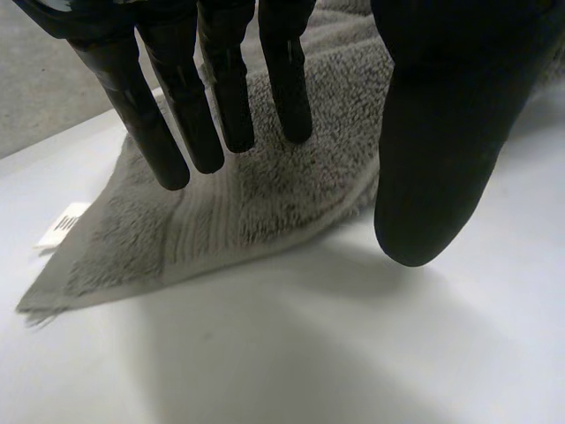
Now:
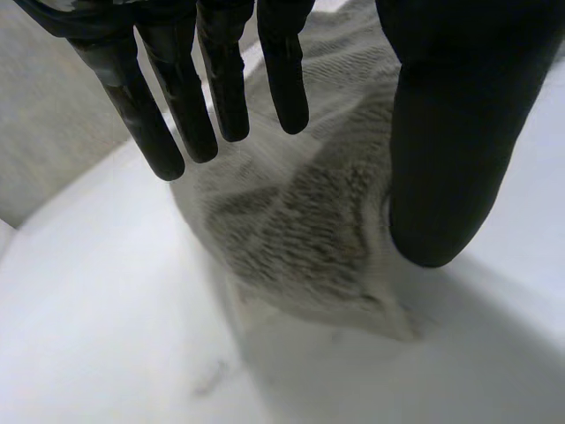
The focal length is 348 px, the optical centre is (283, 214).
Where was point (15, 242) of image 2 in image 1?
out of view
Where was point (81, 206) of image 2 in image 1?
out of view
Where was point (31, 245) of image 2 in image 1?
out of view
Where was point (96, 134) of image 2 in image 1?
out of view
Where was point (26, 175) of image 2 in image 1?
out of view
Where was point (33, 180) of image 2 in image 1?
out of view
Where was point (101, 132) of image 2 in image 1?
out of view
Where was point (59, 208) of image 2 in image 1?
out of view
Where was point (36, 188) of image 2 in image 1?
out of view
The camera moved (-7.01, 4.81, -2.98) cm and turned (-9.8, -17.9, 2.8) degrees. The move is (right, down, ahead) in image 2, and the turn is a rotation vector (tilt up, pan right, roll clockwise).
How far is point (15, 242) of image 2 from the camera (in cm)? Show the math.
Match in image 1: out of view, so can't triangulate
Depth by eye ~ 51.8 cm
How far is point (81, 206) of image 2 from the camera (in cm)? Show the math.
Match in image 1: out of view, so can't triangulate
Depth by eye ~ 47.5 cm
